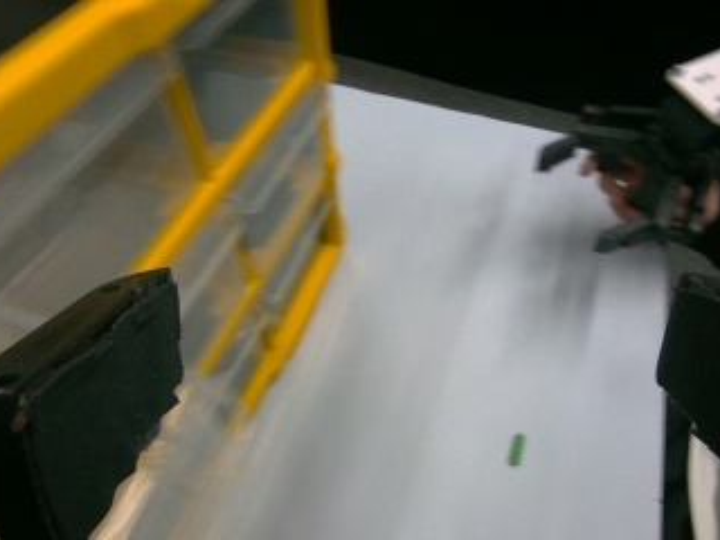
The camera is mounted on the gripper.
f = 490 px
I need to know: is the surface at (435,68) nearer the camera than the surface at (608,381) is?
no
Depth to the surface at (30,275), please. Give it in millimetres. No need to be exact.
171 mm
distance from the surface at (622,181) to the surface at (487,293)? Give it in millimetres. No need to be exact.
159 mm
